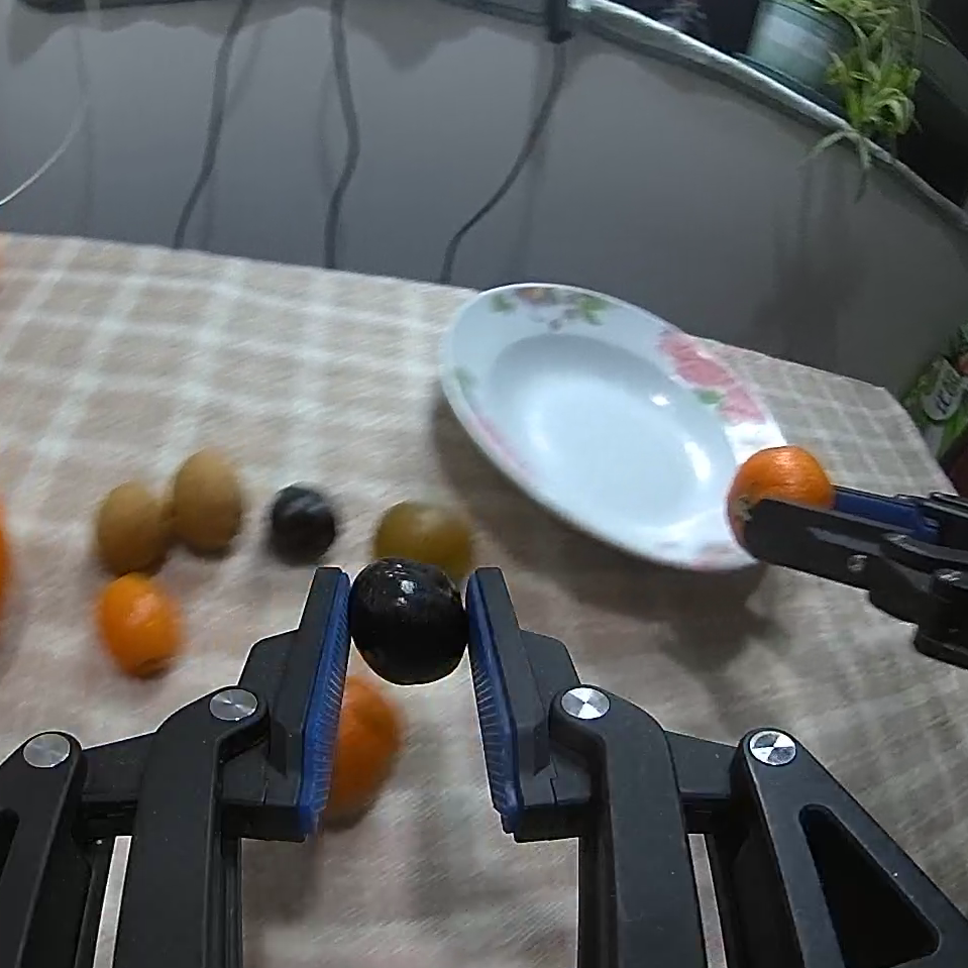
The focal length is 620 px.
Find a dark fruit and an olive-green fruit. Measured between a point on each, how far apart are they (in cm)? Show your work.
Dark fruit: at (303, 522), depth: about 19.4 cm
Olive-green fruit: at (423, 536), depth: about 19.0 cm
Difference across the image: about 3.8 cm
Depth difference = 19.4 - 19.0 = 0.4 cm
Straight-line distance = sqrt(difference across the image^2 + depth difference^2) = sqrt(3.8^2 + 0.4^2) = 3.8 cm
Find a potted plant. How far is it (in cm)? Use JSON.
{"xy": [825, 19], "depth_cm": 41.6}
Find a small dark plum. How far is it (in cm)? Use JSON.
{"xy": [407, 621], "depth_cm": 10.9}
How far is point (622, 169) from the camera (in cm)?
49.0
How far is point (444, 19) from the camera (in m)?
0.39
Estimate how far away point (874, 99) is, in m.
0.34
